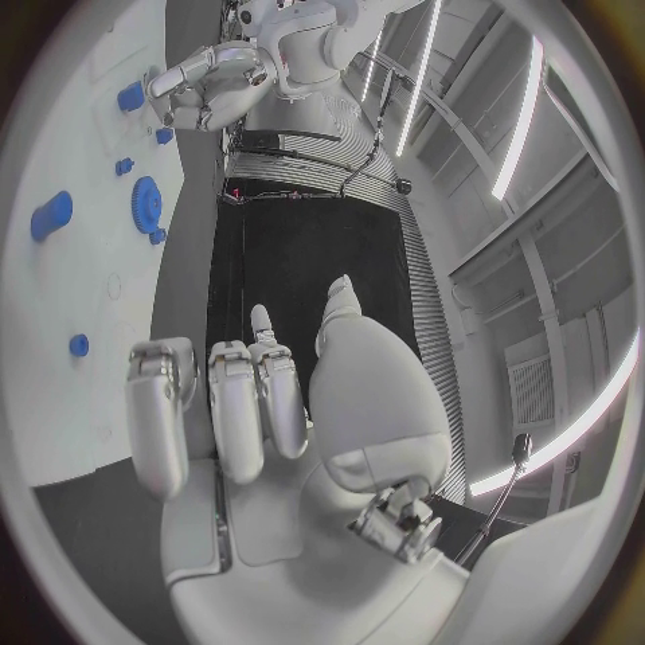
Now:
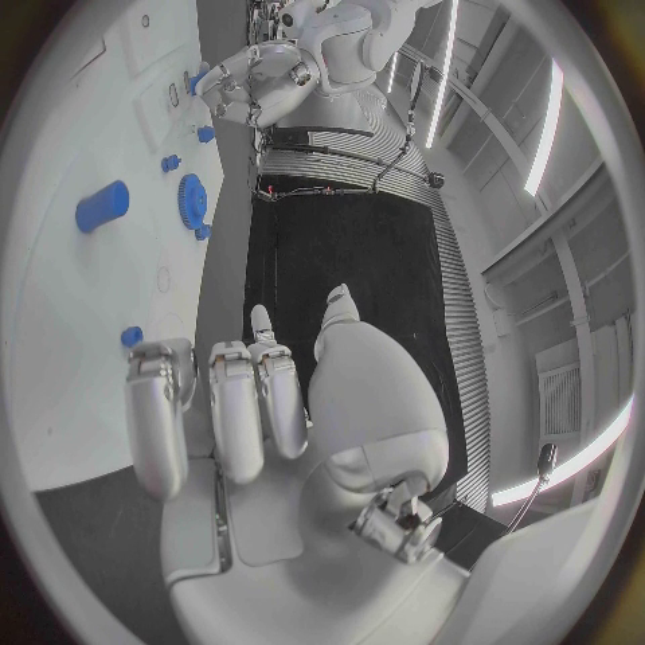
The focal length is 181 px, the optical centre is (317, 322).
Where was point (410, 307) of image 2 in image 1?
[378, 309]
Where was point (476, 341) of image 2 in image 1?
[445, 340]
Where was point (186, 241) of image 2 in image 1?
[139, 245]
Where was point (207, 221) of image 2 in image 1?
[162, 224]
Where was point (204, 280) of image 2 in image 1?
[160, 286]
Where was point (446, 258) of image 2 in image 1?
[414, 262]
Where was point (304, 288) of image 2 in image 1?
[270, 293]
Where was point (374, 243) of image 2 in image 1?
[341, 248]
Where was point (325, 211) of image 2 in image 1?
[293, 216]
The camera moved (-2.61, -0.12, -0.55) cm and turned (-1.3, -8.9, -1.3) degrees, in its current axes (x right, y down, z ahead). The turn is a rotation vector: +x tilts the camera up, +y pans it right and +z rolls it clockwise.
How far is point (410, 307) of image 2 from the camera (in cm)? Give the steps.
Match in image 1: (378, 309)
Lens distortion: too large to triangulate
Depth ≈ 110.2 cm
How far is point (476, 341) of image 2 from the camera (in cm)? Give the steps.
Match in image 1: (445, 340)
Lens distortion: too large to triangulate
Depth ≈ 125.5 cm
